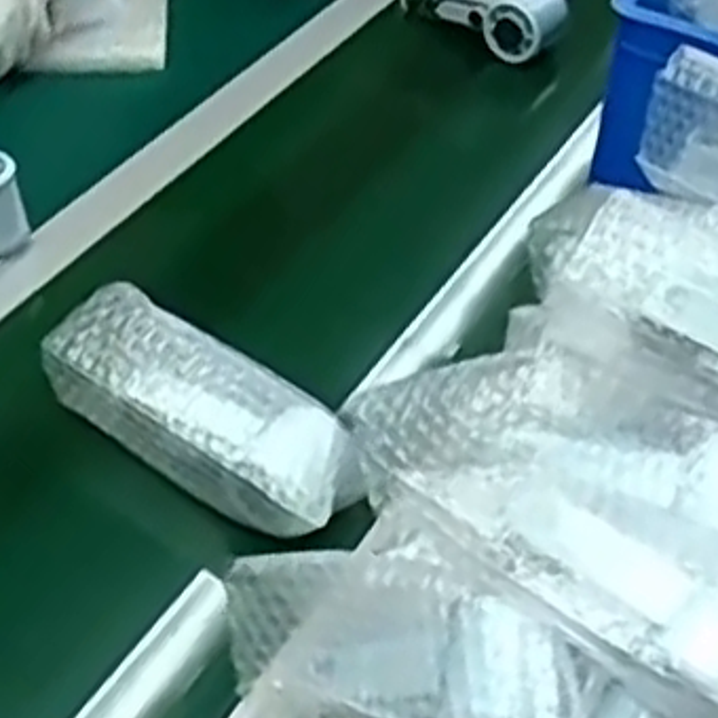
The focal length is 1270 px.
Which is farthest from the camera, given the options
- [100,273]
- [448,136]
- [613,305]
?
[100,273]

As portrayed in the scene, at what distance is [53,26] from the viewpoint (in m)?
1.08

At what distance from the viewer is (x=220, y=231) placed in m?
1.94

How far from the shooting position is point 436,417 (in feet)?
2.30

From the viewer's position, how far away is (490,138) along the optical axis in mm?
1688

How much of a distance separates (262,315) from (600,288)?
1.42 m

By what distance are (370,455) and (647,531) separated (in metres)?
0.20

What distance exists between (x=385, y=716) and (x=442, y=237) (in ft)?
4.37

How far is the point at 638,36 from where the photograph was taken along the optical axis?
2.887 feet

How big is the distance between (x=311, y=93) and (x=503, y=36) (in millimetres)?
632

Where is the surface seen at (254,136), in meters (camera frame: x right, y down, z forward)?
(-0.147, -0.313, 1.800)

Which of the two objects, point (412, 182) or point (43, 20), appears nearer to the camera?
point (43, 20)

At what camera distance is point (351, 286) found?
1964 millimetres

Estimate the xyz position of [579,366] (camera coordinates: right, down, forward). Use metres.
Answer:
(0.115, 0.004, 0.657)

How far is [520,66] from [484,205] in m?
0.66

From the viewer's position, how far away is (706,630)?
0.50 m

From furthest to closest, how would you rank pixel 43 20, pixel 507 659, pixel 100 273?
pixel 100 273 > pixel 43 20 > pixel 507 659

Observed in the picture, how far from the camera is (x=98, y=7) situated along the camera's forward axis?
1113 millimetres

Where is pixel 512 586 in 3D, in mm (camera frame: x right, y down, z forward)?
(65, 96, 533)

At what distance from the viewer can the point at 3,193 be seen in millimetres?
881

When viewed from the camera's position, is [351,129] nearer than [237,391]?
No

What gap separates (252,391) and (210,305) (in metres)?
1.29
